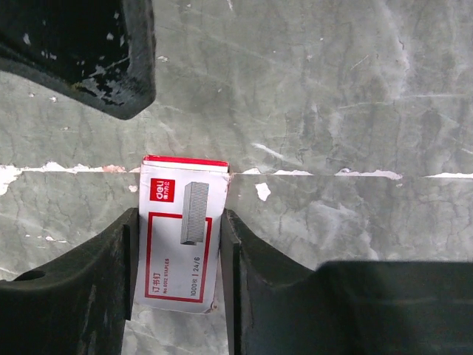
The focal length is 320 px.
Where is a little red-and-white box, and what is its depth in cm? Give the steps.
Pixel: (176, 277)
Endpoints: (175, 309), (186, 158)
Span in pixels = √((186 - 175)² + (309 - 158)²) = 151 px
Real span ≈ 7.0 cm
Depth = focal length · real span / span in pixels = 320 · 7.0 / 151 = 14.8 cm
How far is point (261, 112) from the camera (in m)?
0.139
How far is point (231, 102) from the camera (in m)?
0.138
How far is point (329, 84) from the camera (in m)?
0.136
